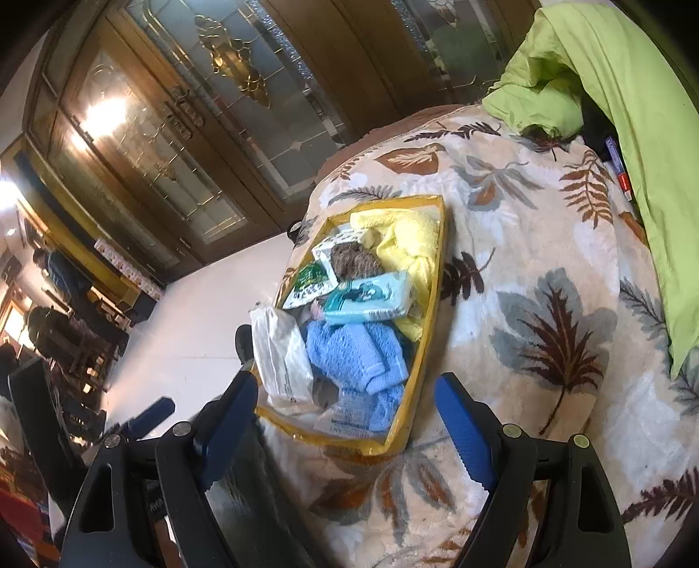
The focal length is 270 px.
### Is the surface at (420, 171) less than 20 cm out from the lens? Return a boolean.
false

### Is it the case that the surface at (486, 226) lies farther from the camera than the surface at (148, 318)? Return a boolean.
false

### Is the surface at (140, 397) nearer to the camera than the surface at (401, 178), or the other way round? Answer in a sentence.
The closer one is the surface at (401, 178).

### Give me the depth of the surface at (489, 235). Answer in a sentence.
The surface at (489, 235) sits about 28.7 cm away.

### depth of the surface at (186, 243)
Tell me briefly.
Around 176.3 cm.

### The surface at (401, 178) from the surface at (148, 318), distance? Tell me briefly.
~263.8 cm

